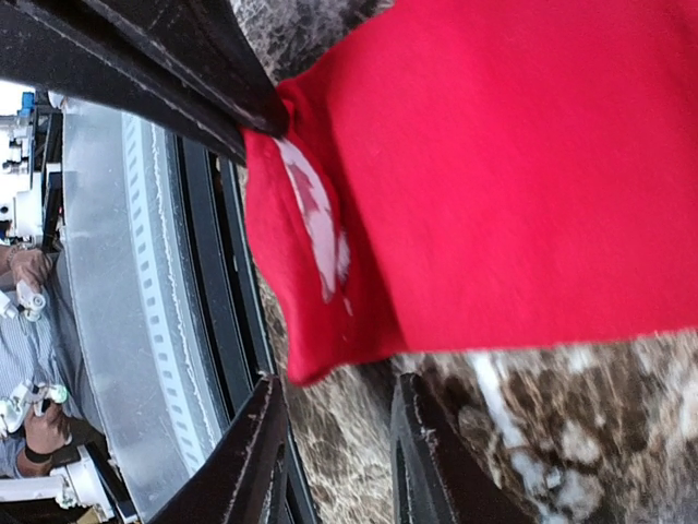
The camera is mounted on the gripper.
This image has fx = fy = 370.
* **pixel (36, 145) distance from lens:** 1870mm.
* **distance from camera to pixel (392, 299):** 85mm.
* **pixel (421, 407) or pixel (324, 154) in front:** Pixel (421, 407).
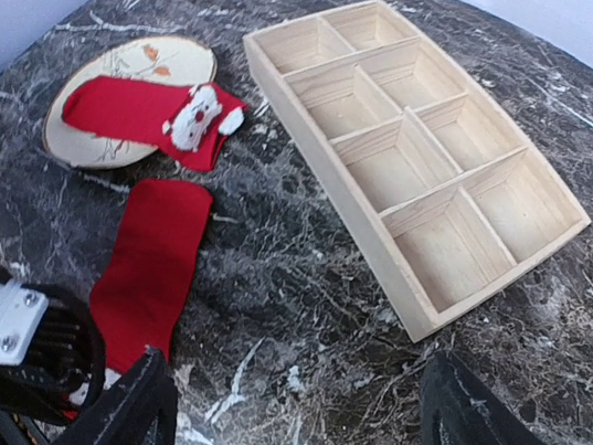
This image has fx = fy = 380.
* **pixel (350, 416) distance from lens:** 229mm.
* **distance from camera to pixel (451, 179):** 248mm.
* **pixel (583, 290) or pixel (144, 4) in front:** Pixel (583, 290).
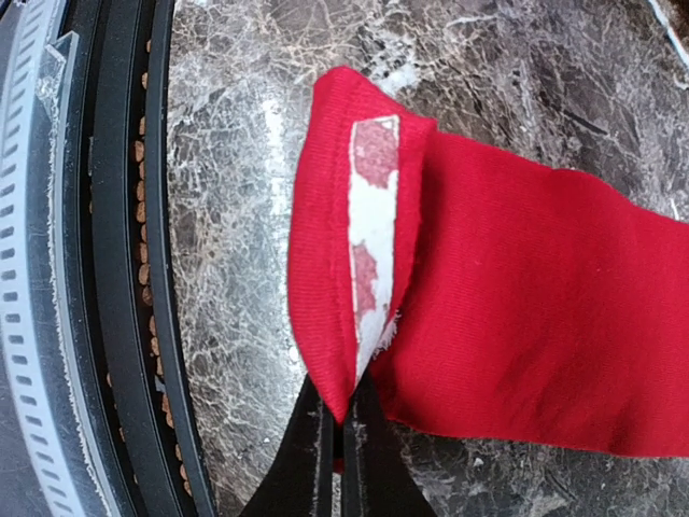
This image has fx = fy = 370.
* **pixel (254, 498) distance from lens:** 42mm.
* **distance from camera to pixel (170, 418):** 128mm.
* **pixel (51, 207) or pixel (486, 292) in front:** Pixel (486, 292).
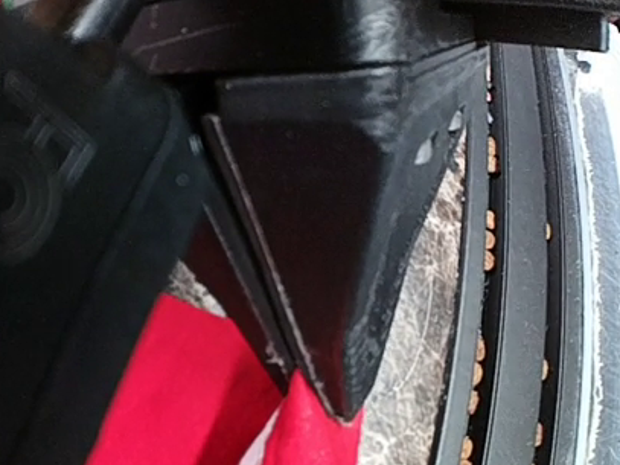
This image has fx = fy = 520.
* **pixel (31, 243) distance from lens:** 21mm.
* **distance from camera to pixel (472, 75):** 82mm.
* **pixel (568, 252) or pixel (541, 105) in front:** Pixel (568, 252).
